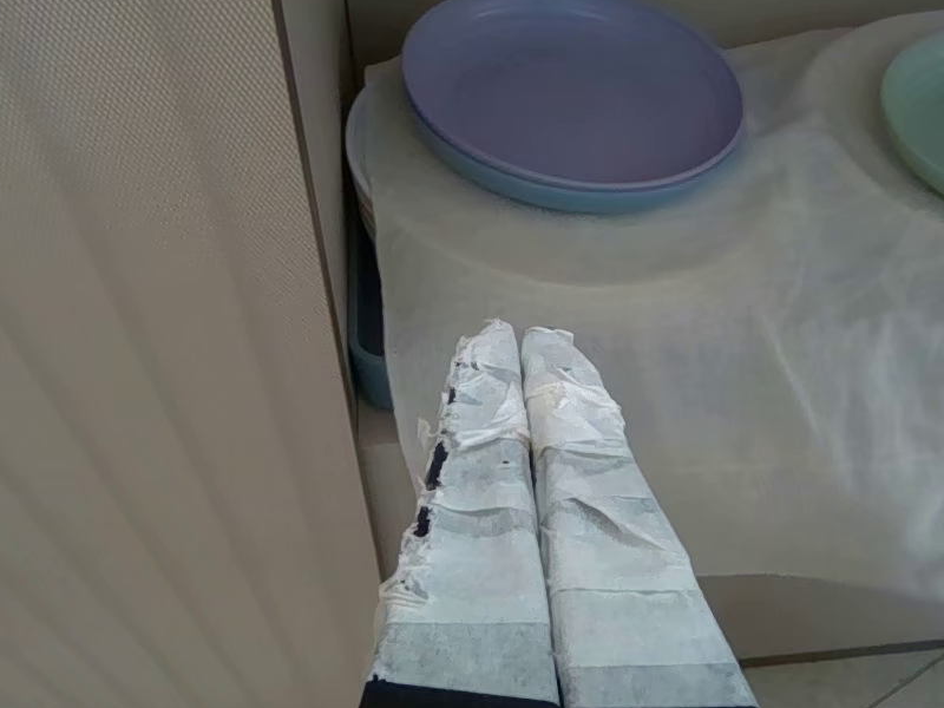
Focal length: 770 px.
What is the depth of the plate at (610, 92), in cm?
43.0
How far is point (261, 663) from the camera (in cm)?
54.6
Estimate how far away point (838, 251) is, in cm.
38.7
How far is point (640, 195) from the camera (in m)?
0.383
